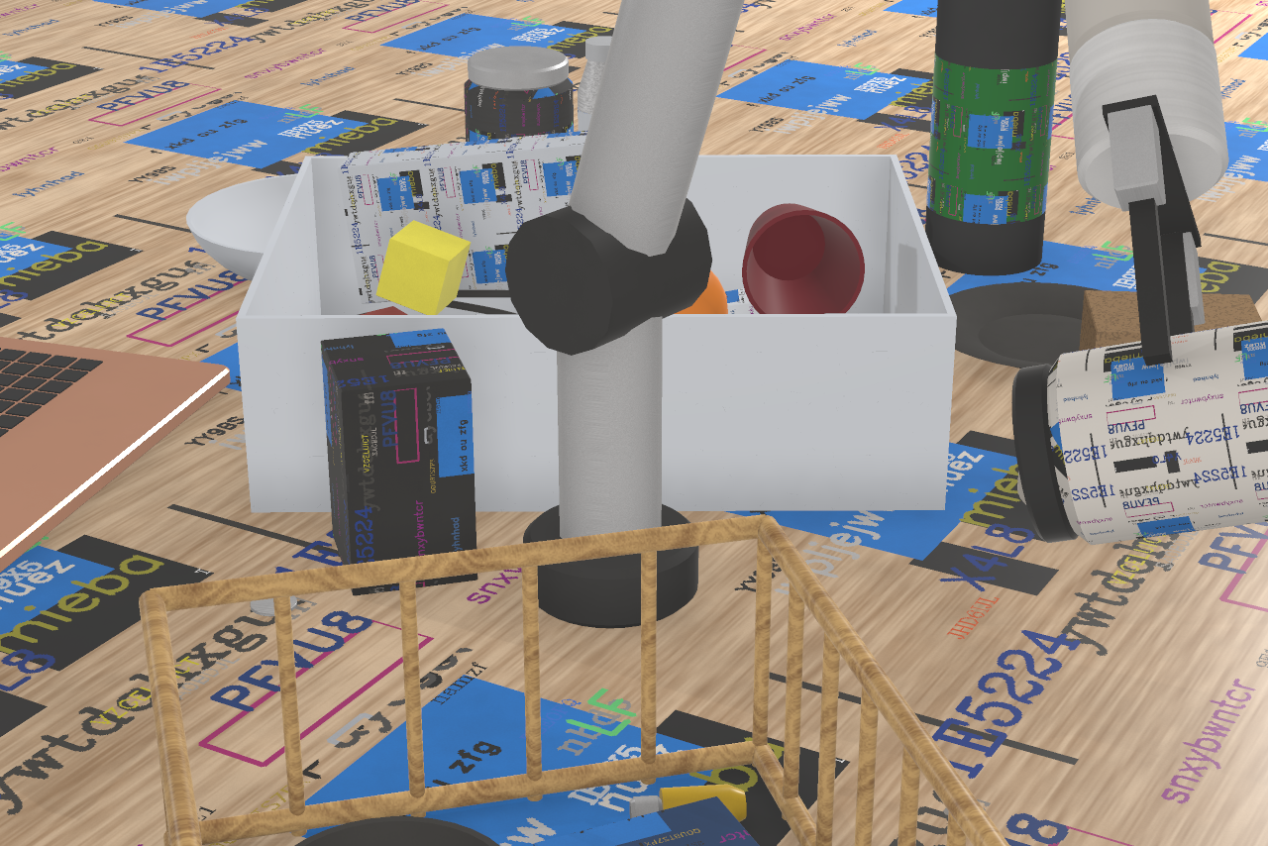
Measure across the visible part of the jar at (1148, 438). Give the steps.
Actual size ~ 8.0 cm
Opposite edges: (1135, 341), (1161, 535)
Size in the image = sqrt((1161 - 1135)**2 + (535 - 341)**2) = 196 px
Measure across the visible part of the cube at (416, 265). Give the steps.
Actual size ~ 5.1 cm
Opposite edges: (386, 254), (460, 282)
Size in the image = sqrt((460 - 386)**2 + (282 - 254)**2) = 79 px
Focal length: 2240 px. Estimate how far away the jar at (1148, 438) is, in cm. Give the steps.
Depth = focal length * actual size / size in the image = 2240 * 8.0 / 196 = 91.4 cm
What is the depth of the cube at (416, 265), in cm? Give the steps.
Depth = focal length * actual size / size in the image = 2240 * 5.1 / 79 = 144.6 cm
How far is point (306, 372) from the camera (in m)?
1.258
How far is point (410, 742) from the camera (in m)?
0.995
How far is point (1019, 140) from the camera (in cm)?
160.8
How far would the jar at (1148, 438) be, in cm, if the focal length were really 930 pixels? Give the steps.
Depth = focal length * actual size / size in the image = 930 * 8.0 / 196 = 38.0 cm
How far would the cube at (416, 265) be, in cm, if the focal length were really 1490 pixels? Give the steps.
Depth = focal length * actual size / size in the image = 1490 * 5.1 / 79 = 96.2 cm
